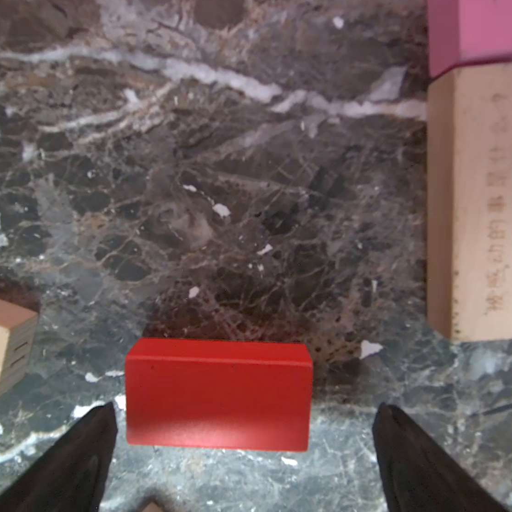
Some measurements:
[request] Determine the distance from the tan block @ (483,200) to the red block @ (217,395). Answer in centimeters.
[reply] approximately 9.6 centimeters
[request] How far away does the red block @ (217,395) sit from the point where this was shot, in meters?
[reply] approximately 0.095 meters
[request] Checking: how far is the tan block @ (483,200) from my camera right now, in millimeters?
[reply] approximately 91 millimeters
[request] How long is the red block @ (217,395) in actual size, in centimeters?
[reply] approximately 5.7 centimeters
